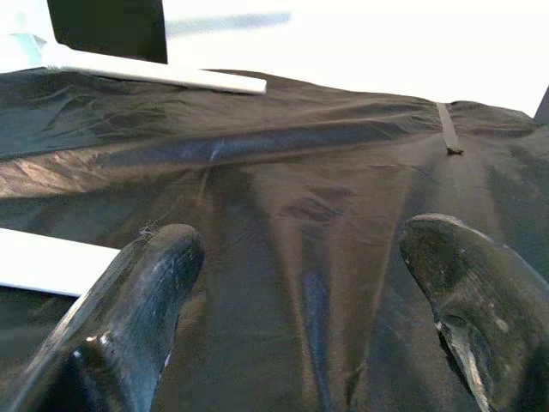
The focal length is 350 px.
Distance of the spot at x=80, y=97 from the lens? I need it in m.
=> Maybe 0.451 metres.
Can you estimate how far the spot at x=27, y=45 is from the spot at x=304, y=362? I need it in m.
=> My estimate is 0.627 metres.
Which is the far one, the spot at x=304, y=362 or the spot at x=201, y=252?
=> Looks like the spot at x=304, y=362.
Calculate the distance from the spot at x=80, y=97 to the spot at x=76, y=84. I need it in m.
=> Roughly 0.051 metres in a straight line.
